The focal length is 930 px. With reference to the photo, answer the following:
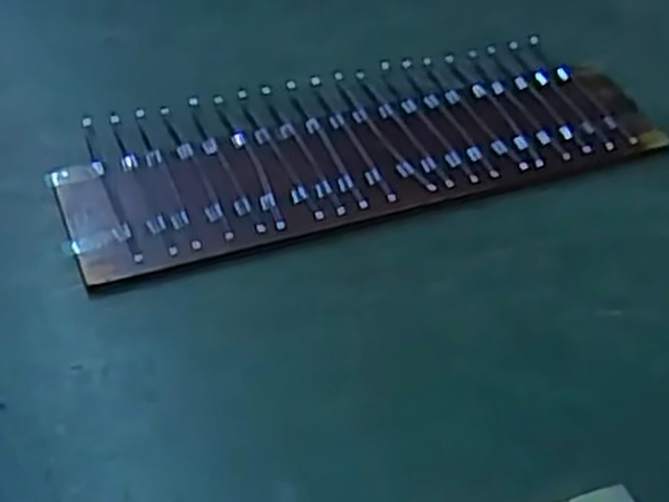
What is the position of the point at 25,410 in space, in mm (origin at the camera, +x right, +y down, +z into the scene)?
(-103, 53, 308)

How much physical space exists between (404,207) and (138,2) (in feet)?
0.607

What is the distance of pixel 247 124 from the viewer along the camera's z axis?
16.11 inches

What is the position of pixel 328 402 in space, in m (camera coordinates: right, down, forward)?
(-0.002, 0.053, 0.326)

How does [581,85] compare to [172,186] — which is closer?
[172,186]

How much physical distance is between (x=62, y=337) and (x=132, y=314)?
0.026 meters

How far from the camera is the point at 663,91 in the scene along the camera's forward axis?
0.457 metres

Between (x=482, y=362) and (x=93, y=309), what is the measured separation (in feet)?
0.471

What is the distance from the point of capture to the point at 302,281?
0.359 meters

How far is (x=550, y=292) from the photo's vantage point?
14.51 inches

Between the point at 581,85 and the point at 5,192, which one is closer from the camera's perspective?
the point at 5,192

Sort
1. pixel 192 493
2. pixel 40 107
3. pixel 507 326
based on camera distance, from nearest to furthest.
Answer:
pixel 192 493
pixel 507 326
pixel 40 107

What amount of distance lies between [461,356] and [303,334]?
0.058 metres

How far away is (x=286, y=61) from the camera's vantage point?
0.434 m

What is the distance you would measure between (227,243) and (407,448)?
107mm

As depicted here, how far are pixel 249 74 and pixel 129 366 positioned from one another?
15.9cm

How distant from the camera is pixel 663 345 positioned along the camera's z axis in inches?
14.02

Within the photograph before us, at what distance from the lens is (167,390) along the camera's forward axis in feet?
1.052

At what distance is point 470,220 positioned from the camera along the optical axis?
1.268 feet

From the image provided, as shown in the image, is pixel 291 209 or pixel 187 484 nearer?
pixel 187 484

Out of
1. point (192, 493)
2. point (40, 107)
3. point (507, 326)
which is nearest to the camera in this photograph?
point (192, 493)

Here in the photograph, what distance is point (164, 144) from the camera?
1.305ft

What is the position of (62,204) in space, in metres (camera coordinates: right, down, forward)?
(-0.108, -0.018, 0.368)
